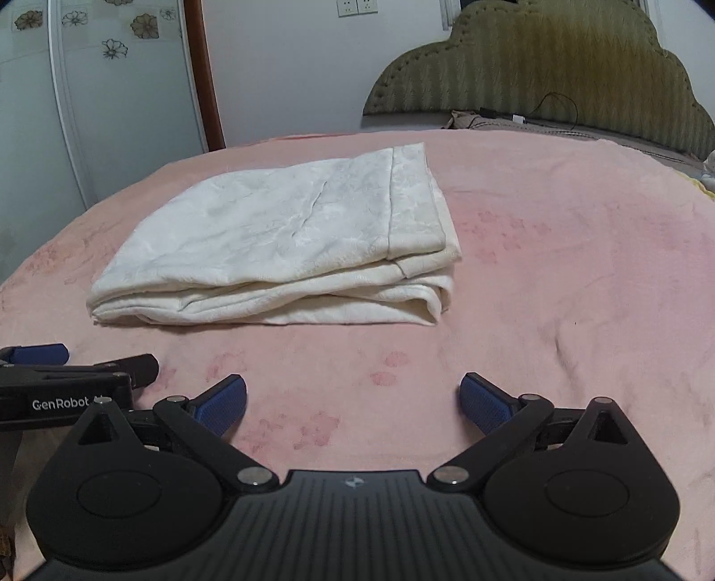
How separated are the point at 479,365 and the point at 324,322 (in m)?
0.10

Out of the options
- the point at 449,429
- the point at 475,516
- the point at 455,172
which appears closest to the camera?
the point at 475,516

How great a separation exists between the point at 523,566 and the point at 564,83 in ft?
5.91

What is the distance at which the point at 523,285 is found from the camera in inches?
8.64

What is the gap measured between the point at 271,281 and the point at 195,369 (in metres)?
0.07

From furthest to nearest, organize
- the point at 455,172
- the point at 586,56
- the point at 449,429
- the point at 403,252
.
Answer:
the point at 586,56 → the point at 455,172 → the point at 403,252 → the point at 449,429

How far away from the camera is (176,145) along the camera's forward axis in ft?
4.29

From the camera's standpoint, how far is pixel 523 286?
0.22 meters

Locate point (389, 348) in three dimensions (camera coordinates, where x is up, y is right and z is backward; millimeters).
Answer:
(-27, 19, -188)

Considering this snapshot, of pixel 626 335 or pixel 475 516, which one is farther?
pixel 626 335

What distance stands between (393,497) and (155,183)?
2.648 feet

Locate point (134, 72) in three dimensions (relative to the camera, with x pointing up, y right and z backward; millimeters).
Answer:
(954, -921, -921)

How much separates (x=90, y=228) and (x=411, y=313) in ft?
1.94

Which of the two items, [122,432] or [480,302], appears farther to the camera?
[480,302]

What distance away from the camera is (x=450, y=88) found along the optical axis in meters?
1.25

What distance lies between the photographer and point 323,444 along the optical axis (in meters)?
0.14

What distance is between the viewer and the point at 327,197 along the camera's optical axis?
287 millimetres

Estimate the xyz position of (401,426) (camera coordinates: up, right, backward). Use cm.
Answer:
(-5.8, 2.1, -14.7)

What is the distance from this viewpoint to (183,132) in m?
1.35

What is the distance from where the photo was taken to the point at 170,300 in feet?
0.69

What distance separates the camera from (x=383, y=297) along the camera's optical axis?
0.21m

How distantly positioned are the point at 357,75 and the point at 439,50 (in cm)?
40.9
